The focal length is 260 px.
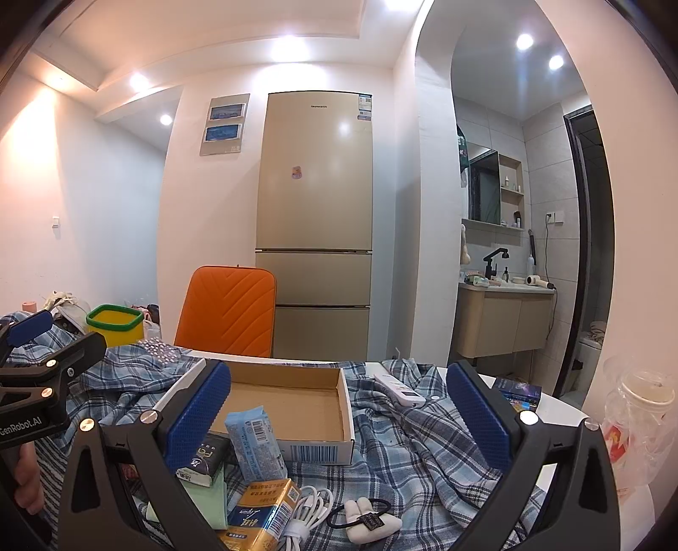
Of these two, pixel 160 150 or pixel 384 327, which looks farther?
pixel 160 150

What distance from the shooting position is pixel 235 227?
1.578 meters

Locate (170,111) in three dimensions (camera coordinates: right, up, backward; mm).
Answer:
(-1718, 1779, -1788)

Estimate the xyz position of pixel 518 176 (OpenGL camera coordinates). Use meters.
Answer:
(1.454, 0.892, -1.610)

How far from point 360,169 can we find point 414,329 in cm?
82.0

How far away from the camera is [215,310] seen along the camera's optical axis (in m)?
0.726

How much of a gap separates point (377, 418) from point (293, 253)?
0.891 meters

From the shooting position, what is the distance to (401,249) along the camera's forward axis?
4.986 feet

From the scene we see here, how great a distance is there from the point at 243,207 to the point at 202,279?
3.171 feet

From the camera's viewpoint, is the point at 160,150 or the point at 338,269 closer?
the point at 338,269

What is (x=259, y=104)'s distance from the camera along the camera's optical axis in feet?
4.808

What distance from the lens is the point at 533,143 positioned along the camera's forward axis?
149.6 centimetres

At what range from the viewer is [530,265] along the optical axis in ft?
5.180

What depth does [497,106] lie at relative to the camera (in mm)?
1504

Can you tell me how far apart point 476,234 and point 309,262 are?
1269 mm

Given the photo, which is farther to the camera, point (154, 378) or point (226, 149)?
point (226, 149)

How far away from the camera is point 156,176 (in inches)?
105.83

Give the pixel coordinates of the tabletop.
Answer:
[554, 402]

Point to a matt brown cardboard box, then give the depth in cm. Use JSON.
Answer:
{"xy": [288, 407], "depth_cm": 34.9}
